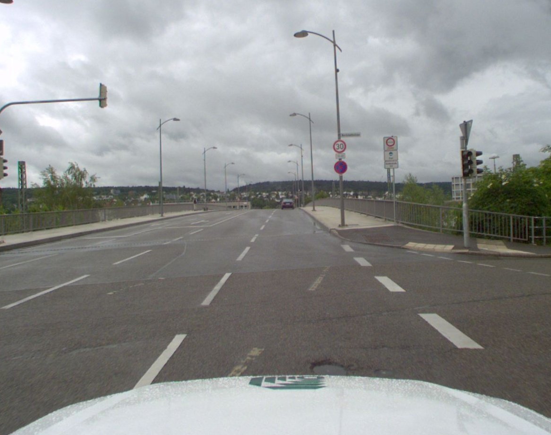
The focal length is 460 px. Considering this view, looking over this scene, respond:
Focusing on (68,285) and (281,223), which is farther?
(281,223)

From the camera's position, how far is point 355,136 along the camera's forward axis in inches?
797

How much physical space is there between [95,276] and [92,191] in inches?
1543

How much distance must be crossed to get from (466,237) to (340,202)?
23276 millimetres

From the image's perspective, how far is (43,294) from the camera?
808 centimetres

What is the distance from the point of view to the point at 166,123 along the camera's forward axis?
40635 mm

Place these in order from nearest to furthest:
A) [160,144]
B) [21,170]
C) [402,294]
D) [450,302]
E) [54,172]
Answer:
[450,302], [402,294], [21,170], [160,144], [54,172]

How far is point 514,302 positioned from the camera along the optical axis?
6.85 m

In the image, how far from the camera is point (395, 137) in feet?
65.5

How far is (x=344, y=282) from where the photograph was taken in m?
8.79

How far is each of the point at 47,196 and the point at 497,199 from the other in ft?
144

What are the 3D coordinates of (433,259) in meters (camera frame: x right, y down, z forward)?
(4.11, 1.08, 11.98)

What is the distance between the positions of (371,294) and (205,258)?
5.94m

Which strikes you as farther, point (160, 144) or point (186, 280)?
point (160, 144)

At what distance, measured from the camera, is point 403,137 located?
19756 mm

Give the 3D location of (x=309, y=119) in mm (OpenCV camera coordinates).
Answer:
(3006, -8623, 40409)

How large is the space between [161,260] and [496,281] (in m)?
7.80

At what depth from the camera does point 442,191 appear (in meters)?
38.8

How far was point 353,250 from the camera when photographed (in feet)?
45.6

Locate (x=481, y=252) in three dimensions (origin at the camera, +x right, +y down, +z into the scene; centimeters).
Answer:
(609, 101, 1359)

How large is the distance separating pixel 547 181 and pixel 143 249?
15.4 meters

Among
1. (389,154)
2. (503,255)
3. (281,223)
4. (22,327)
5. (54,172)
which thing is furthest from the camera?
(54,172)

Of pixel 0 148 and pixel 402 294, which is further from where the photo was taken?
pixel 0 148
